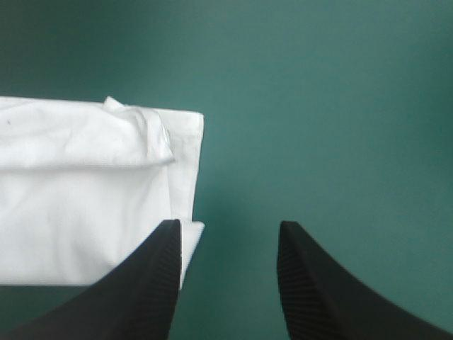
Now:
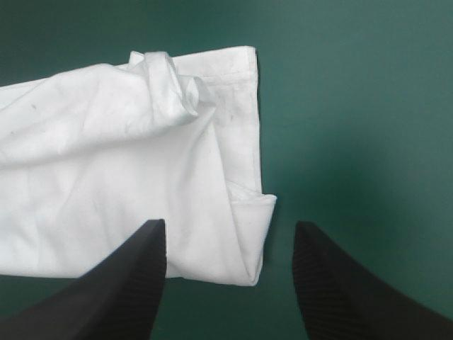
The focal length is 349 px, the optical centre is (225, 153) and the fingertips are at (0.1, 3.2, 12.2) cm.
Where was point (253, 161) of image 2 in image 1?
[189, 196]
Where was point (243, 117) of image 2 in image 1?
[186, 163]
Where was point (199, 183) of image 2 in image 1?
[149, 208]
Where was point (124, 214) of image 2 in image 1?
[80, 227]
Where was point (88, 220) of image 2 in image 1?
[36, 230]
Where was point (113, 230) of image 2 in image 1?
[63, 240]
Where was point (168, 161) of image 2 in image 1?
[129, 188]
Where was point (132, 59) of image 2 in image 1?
[110, 104]
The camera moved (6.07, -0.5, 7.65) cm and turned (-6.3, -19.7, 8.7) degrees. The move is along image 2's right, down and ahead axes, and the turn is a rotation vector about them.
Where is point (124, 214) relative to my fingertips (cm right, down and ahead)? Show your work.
In image 1: (80, 227)
Lens distortion: small
With the camera's turn undone = (80, 227) rotated by (6.3, 19.7, -8.7) degrees = (217, 194)
Shift in x = 217 - 124 = 93 px
Pixels from centre = 217 - 225 = -8 px
Depth = (focal length * move right - pixels from centre * move ahead) / shift = (349 * 6.07 - (-8) * 7.65) / 93 = (2118.43 - (-61.2)) / 93 = 2179.63 / 93 = 23.4 cm
Right of the camera = (x - centre x) * depth / focal length = (124 - 225) * 23.4 / 349 = -6.8 cm
Down from the camera = (y - centre y) * depth / focal length = (214 - 153) * 23.4 / 349 = 4.1 cm
Offset = (right, down, depth) - fingertips = (-6.8, 4.1, 23.4) - (0.1, 3.2, 12.2) = (-6.9, 0.9, 11.2) cm
Between the fingers? no
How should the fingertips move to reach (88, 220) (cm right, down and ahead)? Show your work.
In image 1: (36, 230)
Lens distortion: small
With the camera's turn undone = (36, 230) rotated by (6.3, 19.7, -8.7) degrees = (182, 200)
Shift in x = 182 - 88 = 94 px
Pixels from centre = 182 - 225 = -43 px
Depth = (focal length * move right - pixels from centre * move ahead) / shift = (349 * 6.07 - (-43) * 7.65) / 94 = (2118.43 - (-328.95)) / 94 = 2447.38 / 94 = 26.0 cm
Right of the camera = (x - centre x) * depth / focal length = (88 - 225) * 26.0 / 349 = -10.2 cm
Down from the camera = (y - centre y) * depth / focal length = (220 - 153) * 26.0 / 349 = 5.0 cm
Offset = (right, down, depth) - fingertips = (-10.2, 5.0, 26.0) - (0.1, 3.2, 12.2) = (-10.3, 1.8, 13.8) cm
Between the fingers? no
